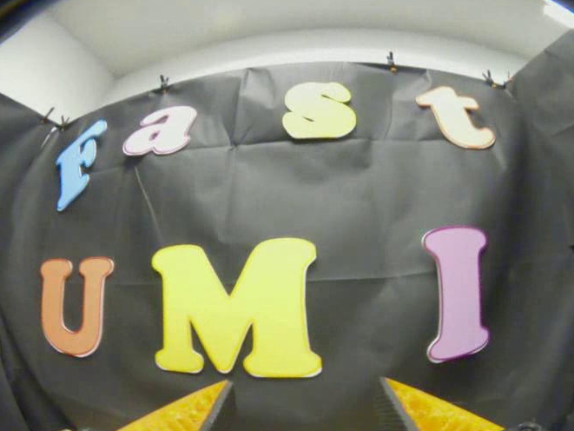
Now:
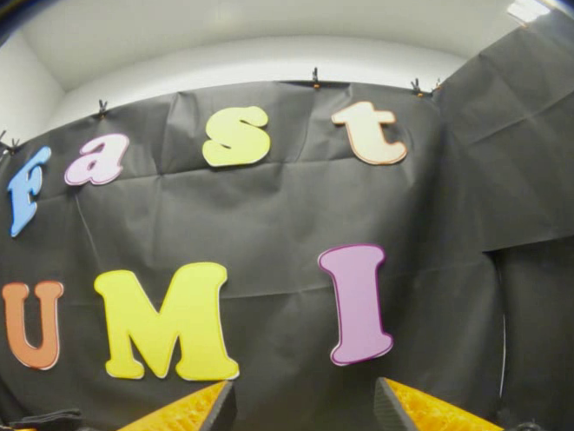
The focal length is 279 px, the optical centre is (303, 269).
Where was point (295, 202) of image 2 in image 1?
[388, 179]
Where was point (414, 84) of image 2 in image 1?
[486, 76]
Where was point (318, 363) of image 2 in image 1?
[411, 359]
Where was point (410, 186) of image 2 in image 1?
[503, 171]
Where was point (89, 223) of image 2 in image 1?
[150, 195]
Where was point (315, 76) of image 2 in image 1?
[391, 60]
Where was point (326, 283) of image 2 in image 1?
[429, 268]
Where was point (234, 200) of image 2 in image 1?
[319, 174]
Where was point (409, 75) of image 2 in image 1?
[479, 67]
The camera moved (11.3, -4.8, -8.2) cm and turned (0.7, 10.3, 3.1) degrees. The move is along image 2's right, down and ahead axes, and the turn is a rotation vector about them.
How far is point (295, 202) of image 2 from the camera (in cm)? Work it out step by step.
Same point in image 1: (388, 179)
Lens distortion: too large to triangulate
Depth by eye ≈ 82.9 cm
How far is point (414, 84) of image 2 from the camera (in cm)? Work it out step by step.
Same point in image 1: (486, 76)
Lens distortion: too large to triangulate
Depth by eye ≈ 108.6 cm
